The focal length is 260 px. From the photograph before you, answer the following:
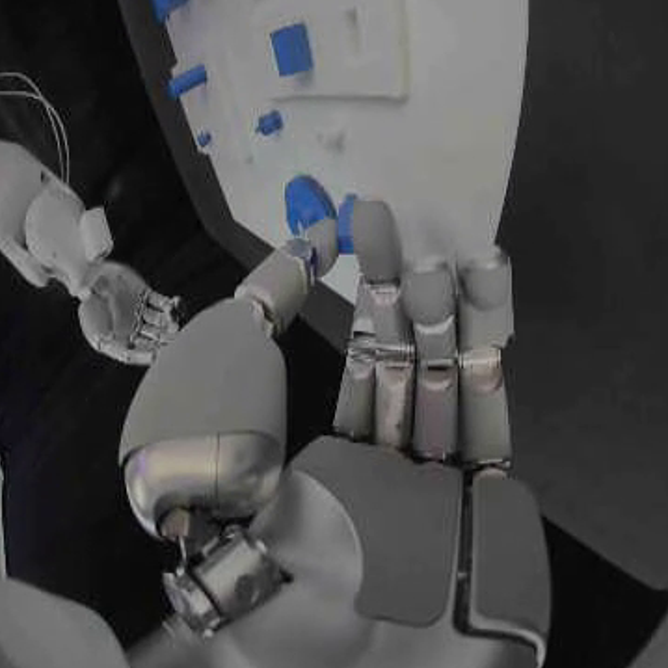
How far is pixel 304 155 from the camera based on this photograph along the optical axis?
6.93 inches

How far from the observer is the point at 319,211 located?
0.18 metres

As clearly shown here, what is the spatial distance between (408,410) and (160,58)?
1.701 ft

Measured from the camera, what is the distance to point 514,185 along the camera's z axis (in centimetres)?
9.4

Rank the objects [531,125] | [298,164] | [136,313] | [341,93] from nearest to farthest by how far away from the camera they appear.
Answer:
[531,125], [341,93], [298,164], [136,313]

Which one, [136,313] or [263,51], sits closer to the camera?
[263,51]

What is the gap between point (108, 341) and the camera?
237 millimetres

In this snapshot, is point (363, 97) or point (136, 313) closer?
point (363, 97)

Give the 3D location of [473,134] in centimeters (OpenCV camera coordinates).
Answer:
(6.4, -7.0, 9.0)

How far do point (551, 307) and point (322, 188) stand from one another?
170 mm

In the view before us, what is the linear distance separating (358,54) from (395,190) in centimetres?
6.7

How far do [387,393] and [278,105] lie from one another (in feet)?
0.59

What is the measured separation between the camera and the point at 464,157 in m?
0.10

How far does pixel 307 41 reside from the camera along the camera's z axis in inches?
3.93

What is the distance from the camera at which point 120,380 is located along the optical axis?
2.492 ft

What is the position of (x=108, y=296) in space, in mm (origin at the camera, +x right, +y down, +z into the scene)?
(-277, -28, 238)

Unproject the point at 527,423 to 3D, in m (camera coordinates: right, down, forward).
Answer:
(0.161, 0.065, 0.174)

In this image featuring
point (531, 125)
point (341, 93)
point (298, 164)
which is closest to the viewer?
point (531, 125)

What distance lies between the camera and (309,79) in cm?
11.8

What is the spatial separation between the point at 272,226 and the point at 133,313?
8.25 inches

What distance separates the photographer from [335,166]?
0.16m

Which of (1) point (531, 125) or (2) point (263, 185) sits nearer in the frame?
(1) point (531, 125)

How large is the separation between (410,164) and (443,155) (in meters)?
0.02
